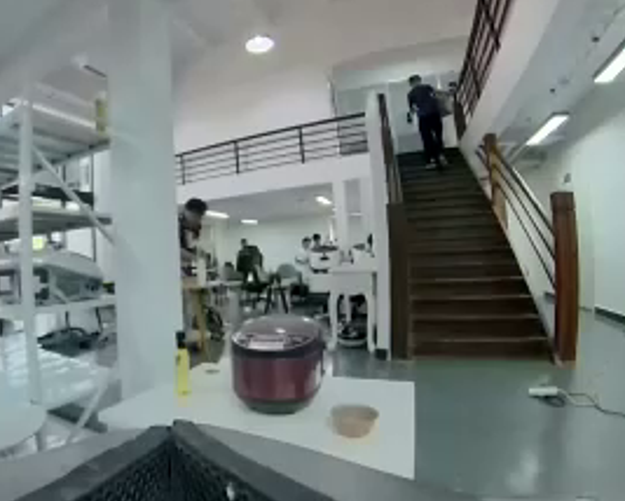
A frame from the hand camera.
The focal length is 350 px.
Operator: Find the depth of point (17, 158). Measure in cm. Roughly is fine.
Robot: 147 cm.
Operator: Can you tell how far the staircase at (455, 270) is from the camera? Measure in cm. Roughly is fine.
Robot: 397 cm.
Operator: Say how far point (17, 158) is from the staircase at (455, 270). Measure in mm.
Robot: 4077 mm.
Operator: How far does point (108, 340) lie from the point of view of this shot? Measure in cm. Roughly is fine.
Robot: 375 cm.
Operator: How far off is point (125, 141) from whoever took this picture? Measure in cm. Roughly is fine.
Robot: 140 cm.
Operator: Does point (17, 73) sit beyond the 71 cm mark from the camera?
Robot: Yes.
